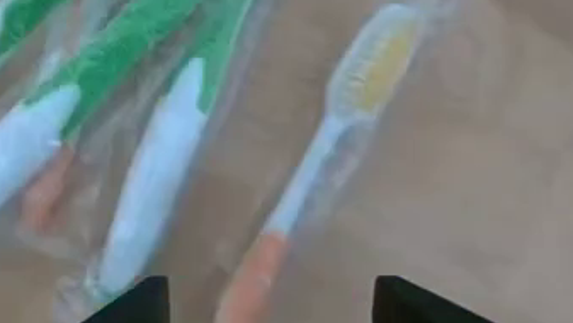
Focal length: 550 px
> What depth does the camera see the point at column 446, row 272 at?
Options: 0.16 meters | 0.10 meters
0.16 meters
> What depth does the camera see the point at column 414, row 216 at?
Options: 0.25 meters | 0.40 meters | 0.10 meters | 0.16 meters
0.16 meters
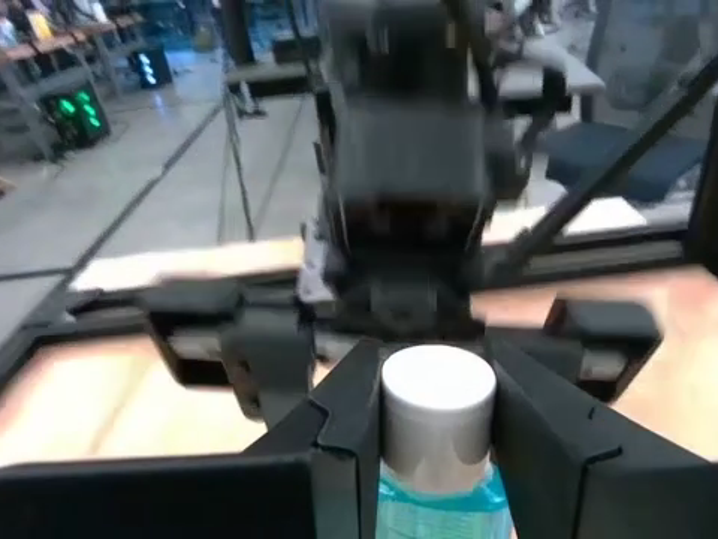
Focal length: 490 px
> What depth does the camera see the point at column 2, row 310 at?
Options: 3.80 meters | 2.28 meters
2.28 meters
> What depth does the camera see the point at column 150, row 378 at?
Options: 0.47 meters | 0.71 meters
0.47 meters
